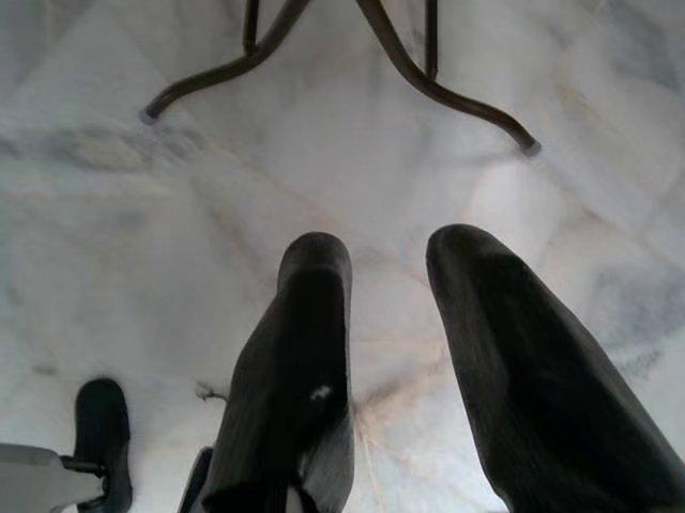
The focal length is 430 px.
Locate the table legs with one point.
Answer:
(429, 75)

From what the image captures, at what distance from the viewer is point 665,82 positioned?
79.9 cm

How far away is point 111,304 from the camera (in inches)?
25.08

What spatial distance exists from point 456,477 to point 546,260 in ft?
1.162

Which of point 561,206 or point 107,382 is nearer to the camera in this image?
point 107,382

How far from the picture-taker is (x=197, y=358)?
62.7 cm

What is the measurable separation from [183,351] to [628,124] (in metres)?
0.832

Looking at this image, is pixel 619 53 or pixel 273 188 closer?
pixel 273 188

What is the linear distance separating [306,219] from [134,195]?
272mm

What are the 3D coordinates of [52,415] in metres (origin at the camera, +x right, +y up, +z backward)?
(-0.418, -0.237, -0.611)

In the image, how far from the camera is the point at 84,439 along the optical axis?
0.576 meters

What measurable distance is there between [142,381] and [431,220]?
0.494 m

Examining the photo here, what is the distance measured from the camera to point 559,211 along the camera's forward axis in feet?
2.264

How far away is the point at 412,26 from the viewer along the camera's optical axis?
74.6 cm

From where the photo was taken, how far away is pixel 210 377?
2.044 ft

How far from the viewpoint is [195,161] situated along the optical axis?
26.69 inches

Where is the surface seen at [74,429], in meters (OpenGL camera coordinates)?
(-0.386, -0.257, -0.610)
